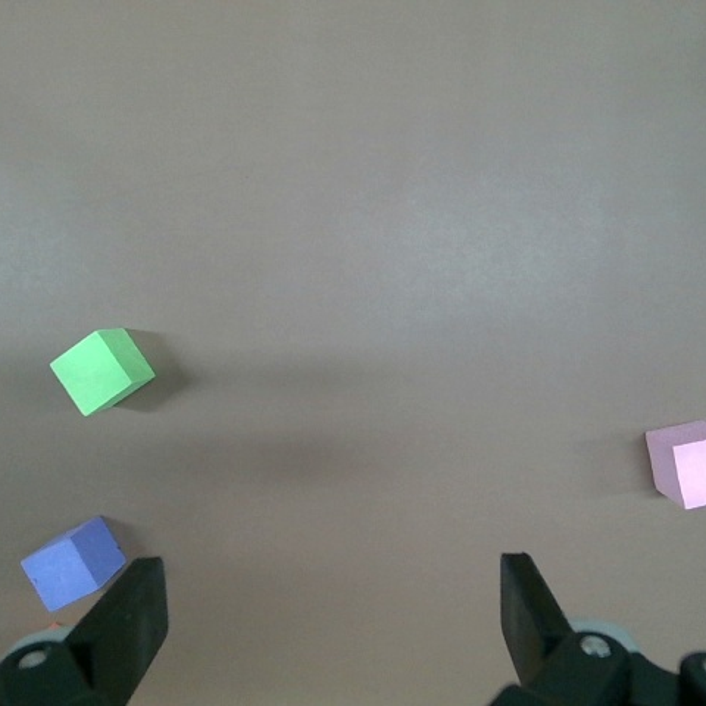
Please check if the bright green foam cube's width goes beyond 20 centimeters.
no
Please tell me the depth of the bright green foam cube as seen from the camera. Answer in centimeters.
52.9
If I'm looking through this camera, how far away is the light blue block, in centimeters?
55.2
